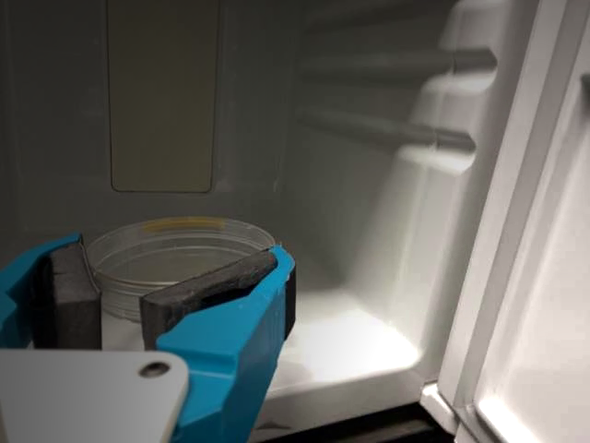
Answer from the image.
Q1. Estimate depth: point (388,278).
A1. 0.315 meters.

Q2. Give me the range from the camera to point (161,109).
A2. 0.443 meters.

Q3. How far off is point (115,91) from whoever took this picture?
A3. 0.422 meters.

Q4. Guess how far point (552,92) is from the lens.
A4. 0.193 meters.

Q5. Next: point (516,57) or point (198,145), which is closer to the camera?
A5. Point (516,57).

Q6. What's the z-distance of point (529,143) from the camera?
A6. 0.206 meters.

